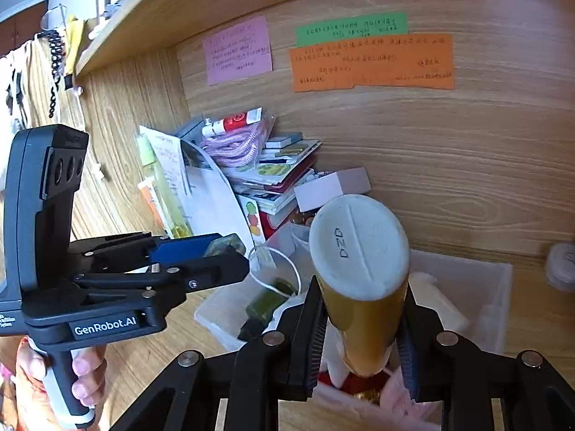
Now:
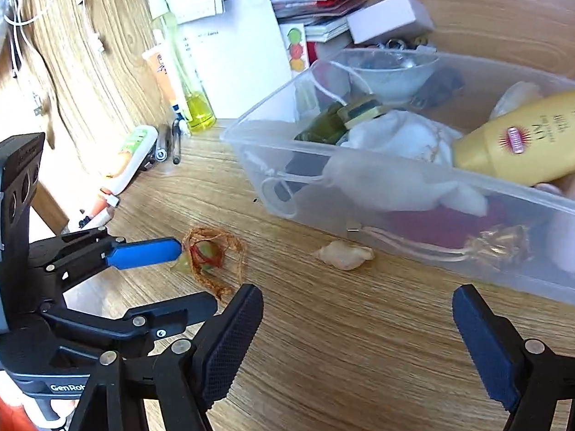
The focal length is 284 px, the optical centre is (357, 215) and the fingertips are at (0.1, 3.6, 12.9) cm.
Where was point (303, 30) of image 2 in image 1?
[256, 205]
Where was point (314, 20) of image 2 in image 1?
[265, 194]
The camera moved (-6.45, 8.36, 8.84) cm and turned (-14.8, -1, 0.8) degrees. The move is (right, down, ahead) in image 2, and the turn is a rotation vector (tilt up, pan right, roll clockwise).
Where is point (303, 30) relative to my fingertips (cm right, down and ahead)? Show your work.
Match in image 1: (256, 205)
Lens distortion: too large to triangulate
Depth: about 22.4 cm
Right of the camera: about -5.1 cm
Down from the camera: about -17.6 cm
From the fingertips = (right, down, depth) - fingertips = (-5.1, -17.6, 22.4) - (0.1, 3.6, 12.9) = (-5.2, -21.2, 9.5) cm
Is that point where the fingertips would close? no
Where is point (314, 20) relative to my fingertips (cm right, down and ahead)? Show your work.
Match in image 1: (265, 194)
Lens distortion: too large to triangulate
Depth: about 23.1 cm
Right of the camera: about -4.3 cm
Down from the camera: about -19.4 cm
From the fingertips = (right, down, depth) - fingertips = (-4.3, -19.4, 23.1) - (0.1, 3.6, 12.9) = (-4.4, -23.0, 10.2) cm
Is that point where the fingertips would close? no
